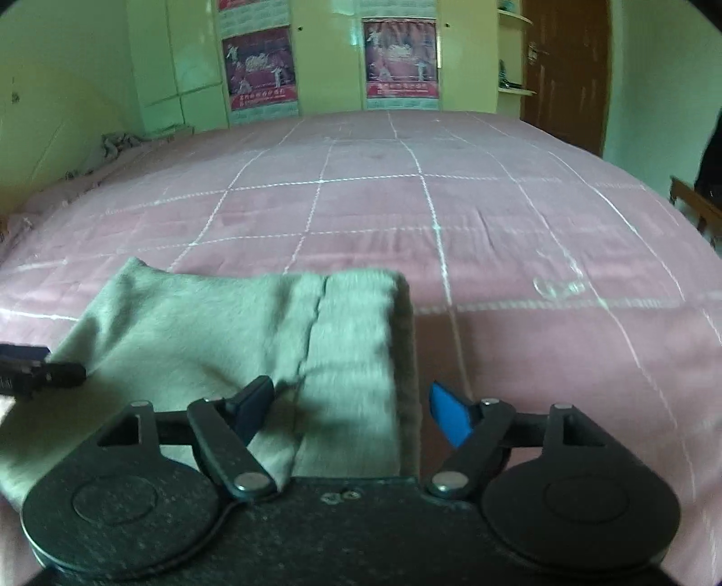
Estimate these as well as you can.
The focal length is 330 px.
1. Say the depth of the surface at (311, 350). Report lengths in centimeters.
Looks like 15.9cm.
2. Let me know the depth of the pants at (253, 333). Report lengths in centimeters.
That's 16.8cm.
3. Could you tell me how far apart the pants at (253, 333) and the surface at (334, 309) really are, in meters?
The distance is about 0.044m.
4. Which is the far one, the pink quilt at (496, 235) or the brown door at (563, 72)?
Looks like the brown door.
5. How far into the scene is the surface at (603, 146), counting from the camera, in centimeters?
Maybe 209.2cm.
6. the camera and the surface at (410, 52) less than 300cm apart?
Yes
